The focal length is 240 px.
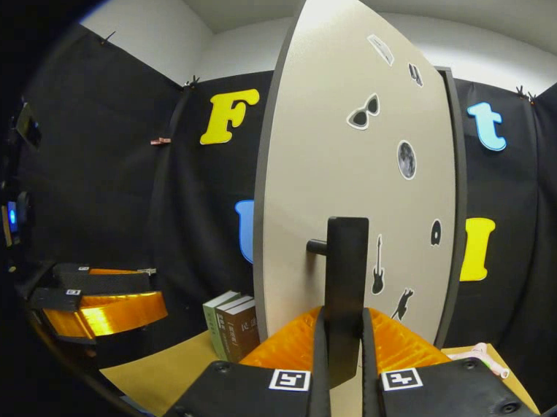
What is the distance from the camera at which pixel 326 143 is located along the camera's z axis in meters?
0.162

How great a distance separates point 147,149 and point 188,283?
550 millimetres

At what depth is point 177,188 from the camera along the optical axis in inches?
31.20

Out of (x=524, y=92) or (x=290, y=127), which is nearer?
(x=290, y=127)

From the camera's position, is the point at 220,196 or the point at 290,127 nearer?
the point at 290,127

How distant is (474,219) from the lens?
0.561m

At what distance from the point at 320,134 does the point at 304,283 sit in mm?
120

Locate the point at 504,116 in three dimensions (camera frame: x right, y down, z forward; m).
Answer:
(0.828, -0.418, 0.513)

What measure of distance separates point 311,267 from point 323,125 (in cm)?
11.7

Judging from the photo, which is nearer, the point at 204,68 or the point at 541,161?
the point at 541,161

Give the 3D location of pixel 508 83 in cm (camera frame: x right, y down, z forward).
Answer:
(106.6, -73.3, 56.4)

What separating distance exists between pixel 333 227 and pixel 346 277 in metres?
0.034

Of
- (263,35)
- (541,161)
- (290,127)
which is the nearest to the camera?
(290,127)

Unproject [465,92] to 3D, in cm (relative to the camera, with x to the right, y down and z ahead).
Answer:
(68.0, -52.7, 57.9)

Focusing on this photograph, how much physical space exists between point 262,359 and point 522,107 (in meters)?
1.177

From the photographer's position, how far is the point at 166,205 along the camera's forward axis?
2.576 ft

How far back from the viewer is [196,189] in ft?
2.556

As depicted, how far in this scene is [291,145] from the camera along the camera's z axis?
0.481ft

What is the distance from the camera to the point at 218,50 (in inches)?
44.66

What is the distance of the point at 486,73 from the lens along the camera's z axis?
623 millimetres

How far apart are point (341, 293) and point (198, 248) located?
731 millimetres

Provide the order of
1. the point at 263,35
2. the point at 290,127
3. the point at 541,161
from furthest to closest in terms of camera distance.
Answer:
the point at 263,35, the point at 541,161, the point at 290,127

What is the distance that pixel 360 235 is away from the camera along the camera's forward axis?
0.406ft
